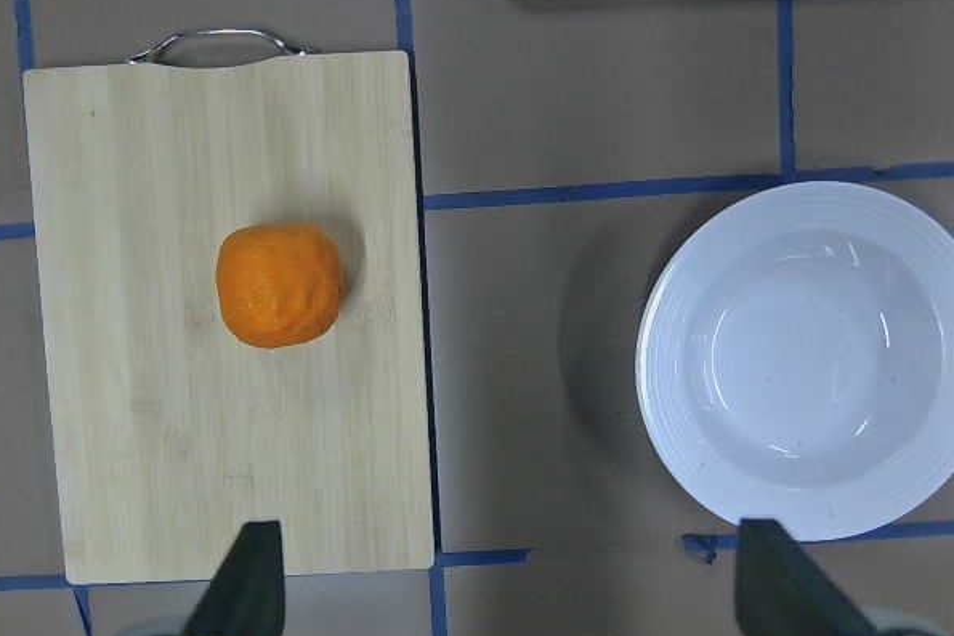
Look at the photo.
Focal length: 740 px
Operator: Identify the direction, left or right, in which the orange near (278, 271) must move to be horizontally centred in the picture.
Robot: right
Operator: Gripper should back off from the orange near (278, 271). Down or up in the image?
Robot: down
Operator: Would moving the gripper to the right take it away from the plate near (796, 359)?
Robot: No.
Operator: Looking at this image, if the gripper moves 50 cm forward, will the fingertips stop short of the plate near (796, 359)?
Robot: No.
